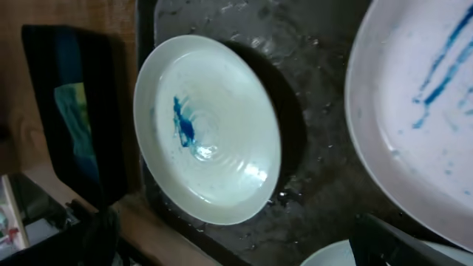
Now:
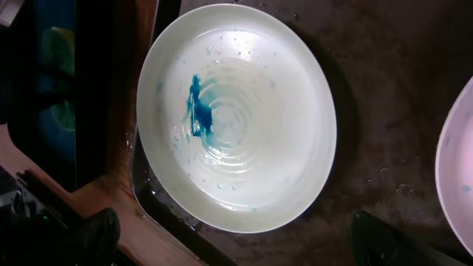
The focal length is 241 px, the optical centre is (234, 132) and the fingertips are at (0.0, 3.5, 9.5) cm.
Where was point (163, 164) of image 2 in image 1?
[166, 175]
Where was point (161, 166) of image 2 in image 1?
[164, 177]
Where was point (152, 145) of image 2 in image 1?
[154, 160]
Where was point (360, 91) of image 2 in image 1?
[296, 84]
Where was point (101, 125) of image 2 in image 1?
[116, 151]
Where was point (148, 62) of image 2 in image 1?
[137, 93]
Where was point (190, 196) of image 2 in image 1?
[189, 200]
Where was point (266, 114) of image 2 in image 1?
[230, 117]
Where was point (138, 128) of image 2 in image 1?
[140, 148]
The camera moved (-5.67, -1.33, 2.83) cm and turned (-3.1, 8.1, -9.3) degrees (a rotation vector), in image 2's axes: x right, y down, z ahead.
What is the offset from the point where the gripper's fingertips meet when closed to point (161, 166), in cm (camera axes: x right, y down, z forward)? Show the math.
Same point in image 1: (164, 177)
Lens distortion: small
Corrected for the turn = (164, 177) rotated by (3.1, -8.1, 9.3) degrees = (120, 150)
Parallax in x = 120 - 161 = -41 px
Pixels from centre = 120 - 234 = -114 px
Depth = (focal length × move right - pixels from centre × move ahead) / parallax = (241 × (-5.67) - (-114) × 2.83) / (-41) = (-1366.47 - (-322.62)) / (-41) = -1043.85 / (-41) = 25.5 cm
Right of the camera = (x - centre x) × depth / focal length = (161 - 234) × 25.5 / 241 = -7.7 cm
Down from the camera = (y - centre y) × depth / focal length = (166 - 132) × 25.5 / 241 = 3.6 cm
Offset = (right, down, depth) - fingertips = (-7.7, 3.6, 25.5) - (0.0, 3.5, 9.5) = (-7.7, 0.1, 16.0) cm
Between the fingers? no
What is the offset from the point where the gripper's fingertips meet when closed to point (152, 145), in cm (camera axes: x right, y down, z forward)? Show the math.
Same point in image 1: (154, 160)
Lens distortion: small
Corrected for the turn = (154, 160) rotated by (3.1, -8.1, 9.3) degrees = (112, 131)
Parallax in x = 112 - 152 = -40 px
Pixels from centre = 112 - 234 = -122 px
Depth = (focal length × move right - pixels from centre × move ahead) / parallax = (241 × (-5.67) - (-122) × 2.83) / (-40) = (-1366.47 - (-345.26)) / (-40) = -1021.21 / (-40) = 25.5 cm
Right of the camera = (x - centre x) × depth / focal length = (152 - 234) × 25.5 / 241 = -8.7 cm
Down from the camera = (y - centre y) × depth / focal length = (145 - 132) × 25.5 / 241 = 1.4 cm
Offset = (right, down, depth) - fingertips = (-8.7, 1.4, 25.5) - (0.0, 3.5, 9.5) = (-8.7, -2.1, 16.0) cm
Between the fingers? no
